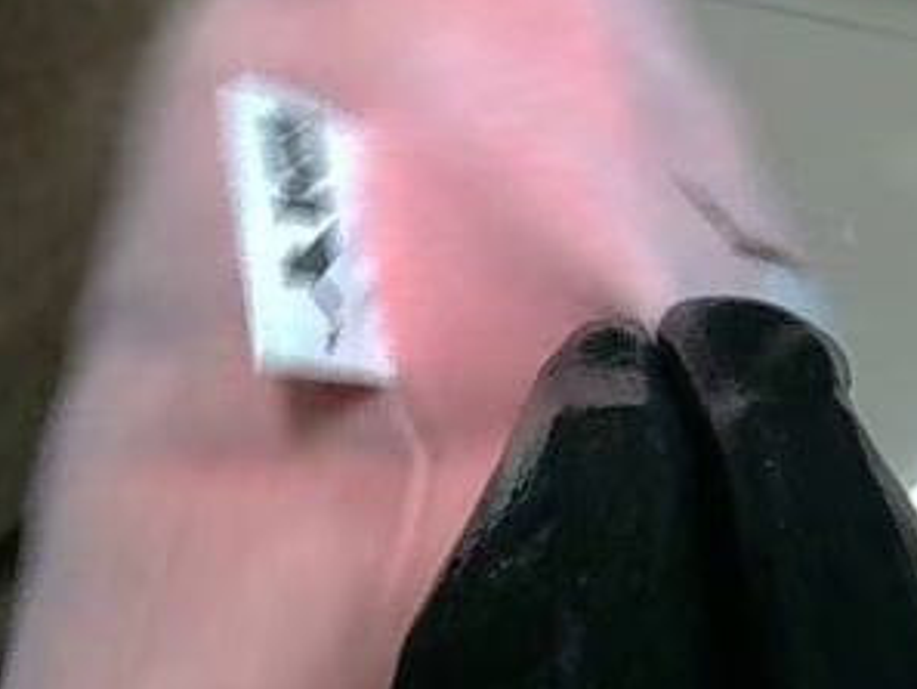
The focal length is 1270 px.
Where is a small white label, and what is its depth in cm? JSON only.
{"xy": [297, 227], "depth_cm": 13.2}
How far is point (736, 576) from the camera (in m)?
0.064
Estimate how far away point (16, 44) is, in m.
0.488
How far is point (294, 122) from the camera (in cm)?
14.4
